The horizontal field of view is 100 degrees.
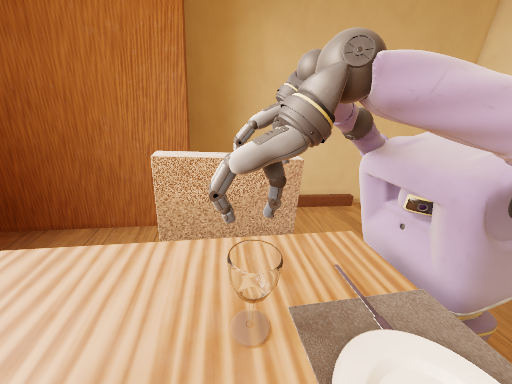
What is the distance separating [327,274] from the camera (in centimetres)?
52.4

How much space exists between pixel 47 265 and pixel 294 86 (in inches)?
26.15

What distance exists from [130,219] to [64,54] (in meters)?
1.303

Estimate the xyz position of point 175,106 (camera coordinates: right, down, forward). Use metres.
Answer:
(-0.642, -0.682, 1.718)

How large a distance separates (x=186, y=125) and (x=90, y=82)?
2.297ft

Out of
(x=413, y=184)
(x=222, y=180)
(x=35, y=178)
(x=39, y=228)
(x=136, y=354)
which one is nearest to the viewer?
(x=222, y=180)

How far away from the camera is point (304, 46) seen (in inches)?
83.44

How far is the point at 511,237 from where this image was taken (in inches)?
20.04

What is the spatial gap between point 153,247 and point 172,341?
0.279 meters

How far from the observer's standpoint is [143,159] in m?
1.814

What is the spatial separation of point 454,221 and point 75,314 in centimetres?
80.1

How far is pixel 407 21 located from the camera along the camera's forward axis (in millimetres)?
2230

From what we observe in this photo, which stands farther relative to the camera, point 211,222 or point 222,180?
point 211,222

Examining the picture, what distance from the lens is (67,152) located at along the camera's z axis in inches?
66.21

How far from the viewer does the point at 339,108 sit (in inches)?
20.42

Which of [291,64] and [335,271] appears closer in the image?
[335,271]

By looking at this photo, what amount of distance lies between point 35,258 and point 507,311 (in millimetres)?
2391

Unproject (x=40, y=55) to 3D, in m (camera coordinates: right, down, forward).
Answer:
(-1.444, -0.915, 1.444)

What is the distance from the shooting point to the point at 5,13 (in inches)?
52.74

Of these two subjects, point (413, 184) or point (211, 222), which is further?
point (211, 222)

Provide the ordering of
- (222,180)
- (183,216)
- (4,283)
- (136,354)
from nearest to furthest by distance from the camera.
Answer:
(222,180) → (136,354) → (4,283) → (183,216)

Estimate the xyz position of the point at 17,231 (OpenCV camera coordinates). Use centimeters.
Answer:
(-201.3, 33.3, 181.9)

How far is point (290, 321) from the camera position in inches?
15.75
